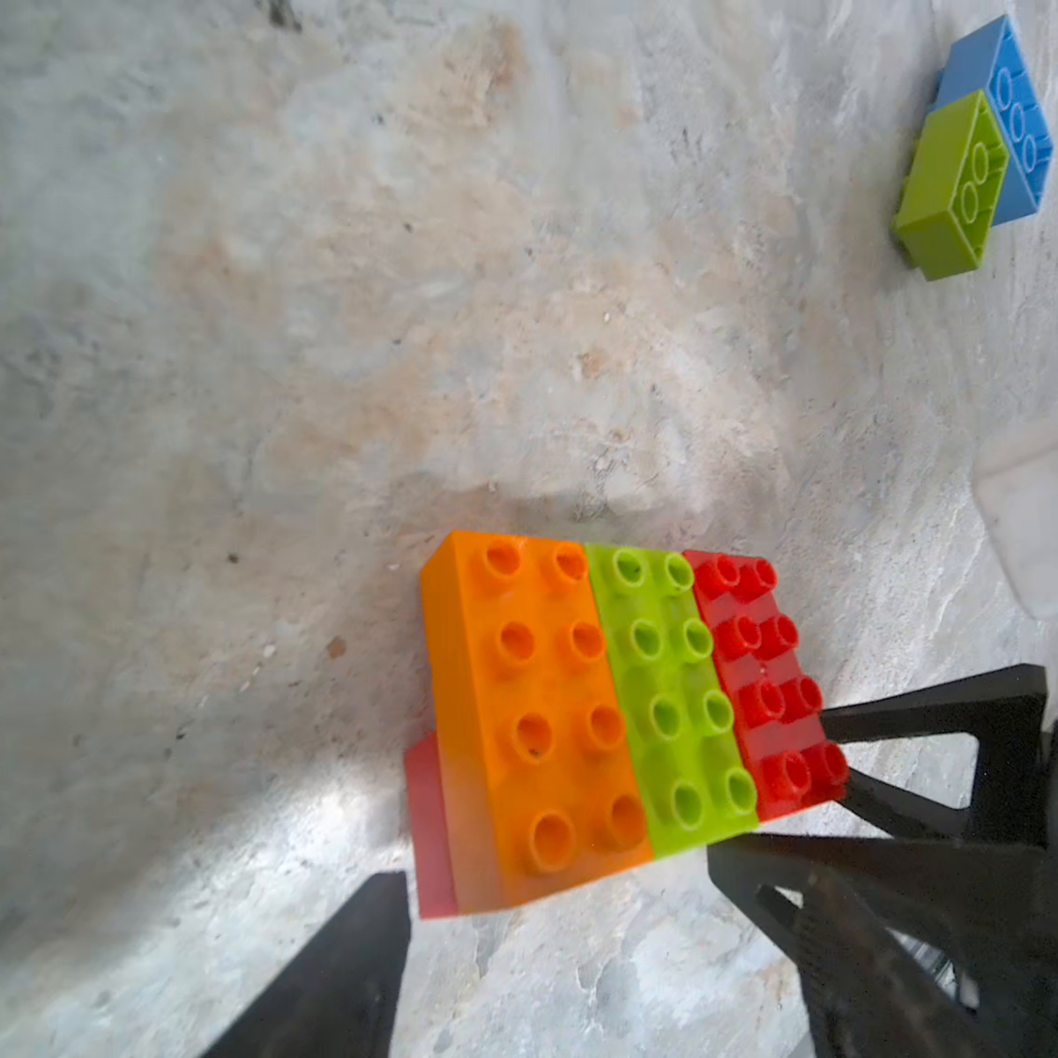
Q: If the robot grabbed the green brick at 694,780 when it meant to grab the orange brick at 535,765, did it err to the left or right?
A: right
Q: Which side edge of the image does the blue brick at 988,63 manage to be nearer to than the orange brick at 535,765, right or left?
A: right
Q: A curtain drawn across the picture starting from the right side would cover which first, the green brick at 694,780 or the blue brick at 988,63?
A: the blue brick
